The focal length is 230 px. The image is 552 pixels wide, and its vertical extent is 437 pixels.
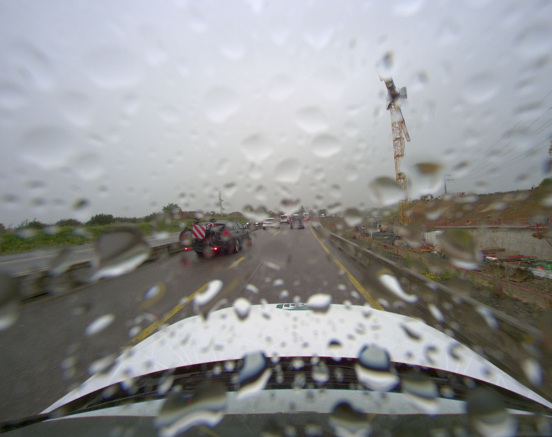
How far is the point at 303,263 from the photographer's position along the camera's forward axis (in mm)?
7499

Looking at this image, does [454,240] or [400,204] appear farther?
[400,204]

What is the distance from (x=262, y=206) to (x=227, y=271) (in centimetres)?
1899

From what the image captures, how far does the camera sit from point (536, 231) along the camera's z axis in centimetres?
2970

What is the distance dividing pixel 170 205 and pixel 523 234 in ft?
152

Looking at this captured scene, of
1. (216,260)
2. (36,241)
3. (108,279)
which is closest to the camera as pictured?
(108,279)

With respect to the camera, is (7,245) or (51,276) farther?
(7,245)

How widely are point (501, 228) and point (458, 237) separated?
21.0ft

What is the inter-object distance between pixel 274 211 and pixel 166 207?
19586 millimetres

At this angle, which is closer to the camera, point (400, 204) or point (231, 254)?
point (231, 254)

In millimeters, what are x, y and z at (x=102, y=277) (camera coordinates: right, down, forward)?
(-4665, 1575, 6651)

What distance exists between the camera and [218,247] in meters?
8.64

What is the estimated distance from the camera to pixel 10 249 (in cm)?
1778

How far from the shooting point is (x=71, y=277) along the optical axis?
606 cm

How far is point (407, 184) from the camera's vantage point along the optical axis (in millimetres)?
48979

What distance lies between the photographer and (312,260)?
312 inches

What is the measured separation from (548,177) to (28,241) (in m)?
114

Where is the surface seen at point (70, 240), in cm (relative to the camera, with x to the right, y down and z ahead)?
(-1815, 189, 2196)

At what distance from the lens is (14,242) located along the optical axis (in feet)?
61.2

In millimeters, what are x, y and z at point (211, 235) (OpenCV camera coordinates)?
(-2298, 587, 8535)

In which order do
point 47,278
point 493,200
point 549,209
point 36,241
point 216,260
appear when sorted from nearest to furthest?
point 47,278 → point 216,260 → point 36,241 → point 549,209 → point 493,200

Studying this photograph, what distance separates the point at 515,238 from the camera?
32934 millimetres

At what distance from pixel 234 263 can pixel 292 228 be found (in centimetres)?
2026
